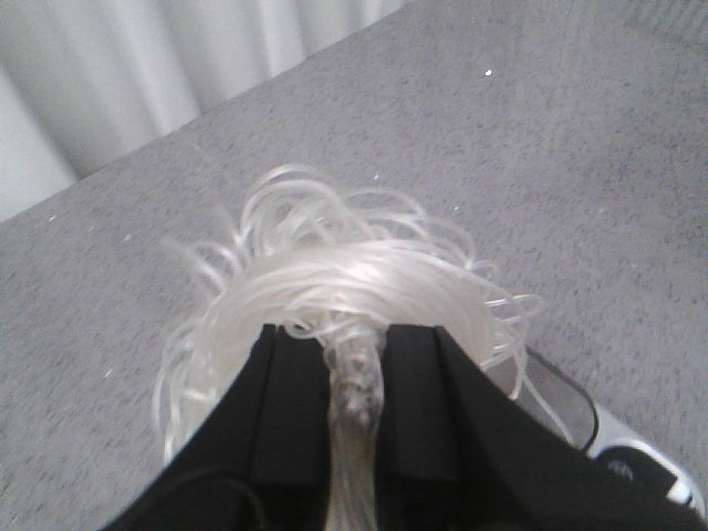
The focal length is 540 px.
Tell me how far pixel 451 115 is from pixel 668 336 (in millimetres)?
266

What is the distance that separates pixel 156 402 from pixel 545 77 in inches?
17.70

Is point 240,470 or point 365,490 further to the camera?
point 365,490

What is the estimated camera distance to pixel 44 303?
1.322 feet

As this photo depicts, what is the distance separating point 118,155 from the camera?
51.9 cm

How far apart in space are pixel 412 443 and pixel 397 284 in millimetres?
61

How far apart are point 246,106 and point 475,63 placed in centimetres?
23.9

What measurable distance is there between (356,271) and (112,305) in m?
0.316

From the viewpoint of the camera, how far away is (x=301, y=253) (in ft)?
0.473

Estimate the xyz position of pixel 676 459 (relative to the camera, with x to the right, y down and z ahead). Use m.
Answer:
(0.172, 0.117, 0.292)

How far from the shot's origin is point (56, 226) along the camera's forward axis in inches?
17.99

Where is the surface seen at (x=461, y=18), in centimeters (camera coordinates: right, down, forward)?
(12.3, -25.6, 62.7)

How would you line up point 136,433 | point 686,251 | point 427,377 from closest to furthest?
point 427,377
point 136,433
point 686,251

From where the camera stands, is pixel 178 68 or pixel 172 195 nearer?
pixel 172 195

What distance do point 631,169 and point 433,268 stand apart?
1.184 ft

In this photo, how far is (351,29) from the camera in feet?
2.052

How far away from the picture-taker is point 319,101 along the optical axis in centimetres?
54.5

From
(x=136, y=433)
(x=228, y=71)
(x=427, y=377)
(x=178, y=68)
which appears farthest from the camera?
(x=228, y=71)

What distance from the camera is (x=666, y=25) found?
1.891ft

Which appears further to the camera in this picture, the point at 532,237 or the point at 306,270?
the point at 532,237

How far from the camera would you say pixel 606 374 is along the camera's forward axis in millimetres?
328

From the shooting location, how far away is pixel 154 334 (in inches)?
14.80

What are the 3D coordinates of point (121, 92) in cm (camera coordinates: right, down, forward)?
(-21.2, -13.5, 49.5)
